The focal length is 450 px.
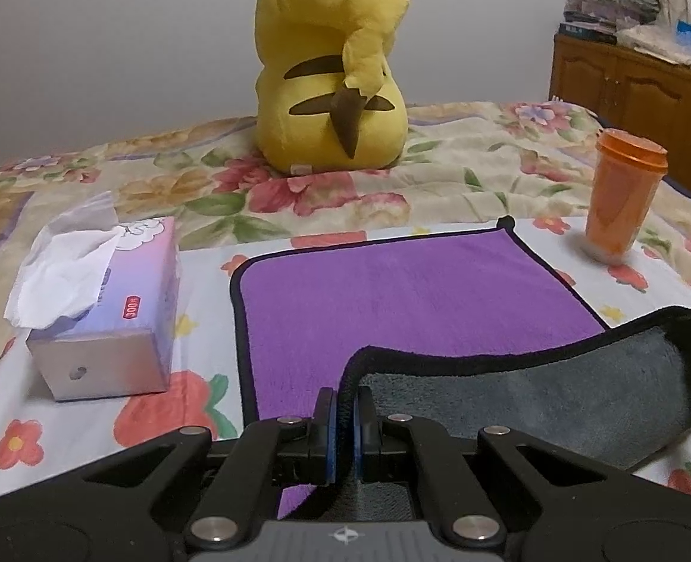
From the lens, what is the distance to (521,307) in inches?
13.92

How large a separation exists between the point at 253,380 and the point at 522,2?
1.940m

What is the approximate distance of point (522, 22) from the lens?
5.147ft

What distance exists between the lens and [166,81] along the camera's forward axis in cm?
138.4

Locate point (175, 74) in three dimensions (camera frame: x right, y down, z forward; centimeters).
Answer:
(-60.6, -73.9, 137.9)

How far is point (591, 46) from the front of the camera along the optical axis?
1435 millimetres

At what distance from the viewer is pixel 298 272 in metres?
0.391

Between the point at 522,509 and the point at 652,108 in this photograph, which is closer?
the point at 522,509

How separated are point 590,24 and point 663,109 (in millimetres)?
541

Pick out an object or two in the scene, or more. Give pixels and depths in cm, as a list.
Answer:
- tissue box (106,318): 24.6 cm
- orange lidded cup (621,199): 38.6 cm
- towel (404,300): 35.9 cm
- yellow plush toy (333,56): 57.5 cm

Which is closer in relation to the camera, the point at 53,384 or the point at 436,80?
the point at 53,384

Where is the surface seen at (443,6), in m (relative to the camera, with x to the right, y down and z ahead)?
(0.382, -1.086, 1.482)

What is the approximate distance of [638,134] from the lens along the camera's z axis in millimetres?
1335

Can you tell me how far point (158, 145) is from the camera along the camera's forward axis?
0.775 metres

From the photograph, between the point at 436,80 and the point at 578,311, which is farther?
the point at 436,80

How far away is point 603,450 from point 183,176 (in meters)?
0.667

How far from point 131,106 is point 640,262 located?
5.244 ft

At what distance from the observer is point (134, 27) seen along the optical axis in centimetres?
123.6
